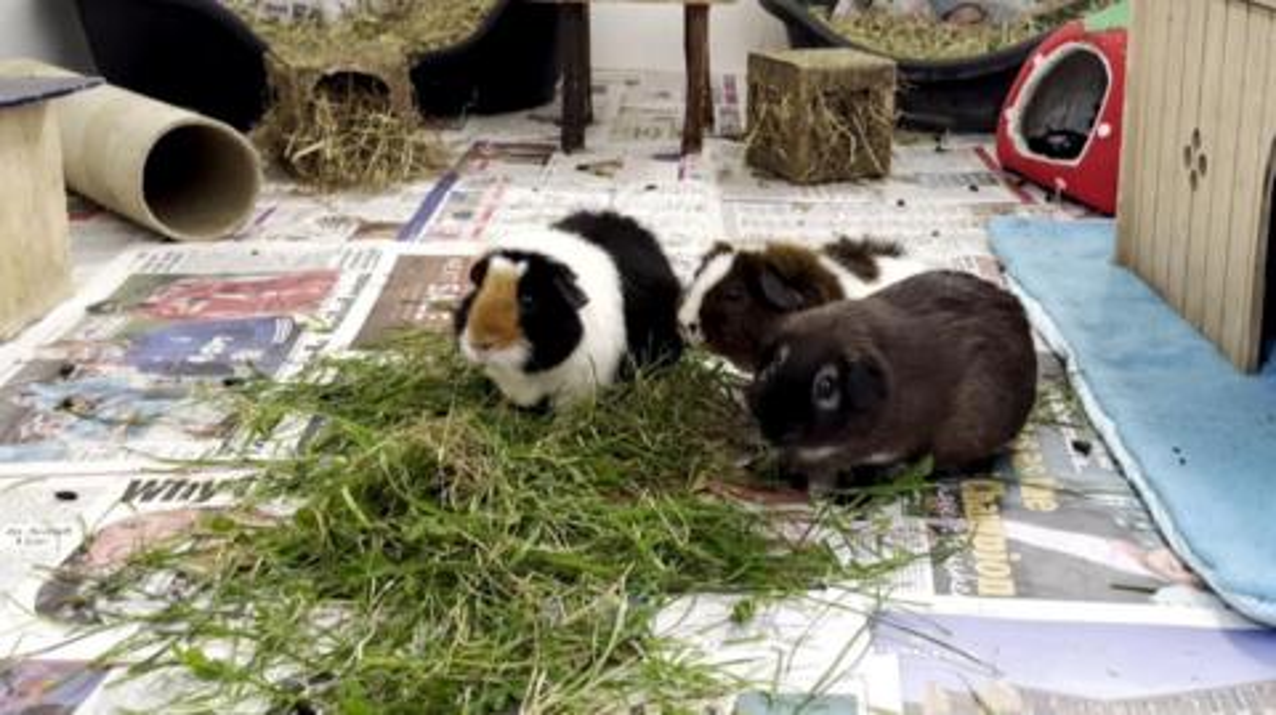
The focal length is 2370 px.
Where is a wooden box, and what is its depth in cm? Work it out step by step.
Location: (822, 115)
Edges: (750, 112), (894, 118)
Size in the image = sqrt((894 - 750)**2 + (118 - 112)**2) = 144 px
Physical size ~ 19.0 cm
Distance = focal length * physical size / size in the image = 2370 * 19.0 / 144 = 312.7 cm
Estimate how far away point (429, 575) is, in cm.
183.1
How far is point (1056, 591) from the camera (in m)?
1.88
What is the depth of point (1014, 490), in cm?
205.1
